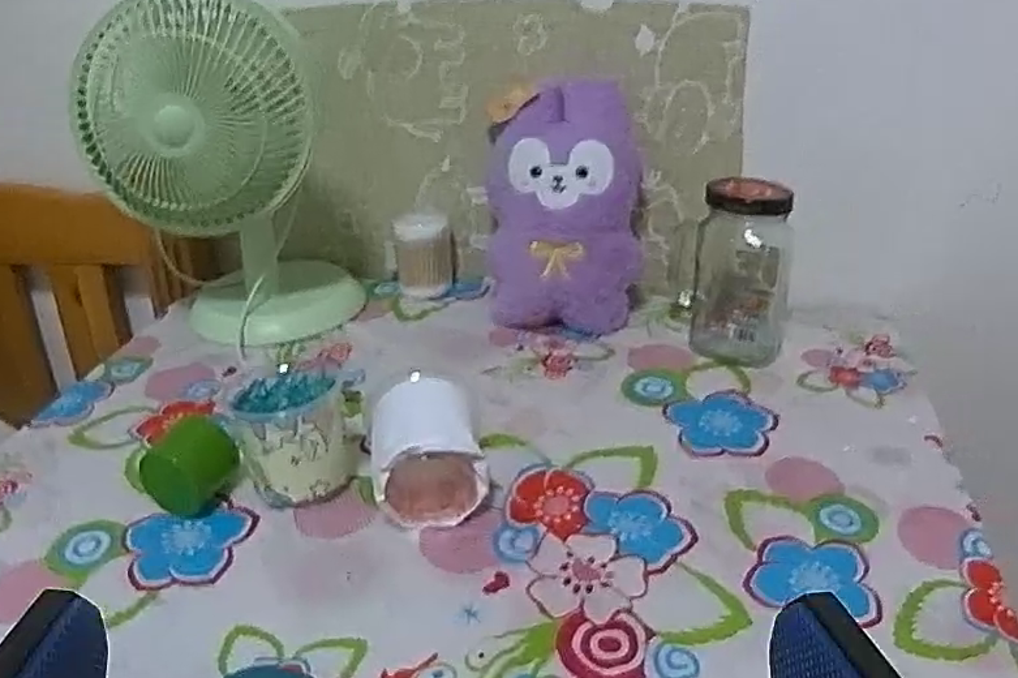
Suppose the robot is aiming for the green cup near (184, 466) but is positioned above the white cup near (428, 438) by mistake. To fix this, should it move left or right? Answer: left
Were the white cup near (428, 438) swapped with the green cup near (184, 466), would the white cup near (428, 438) move toward the right side of the frame? Answer: no
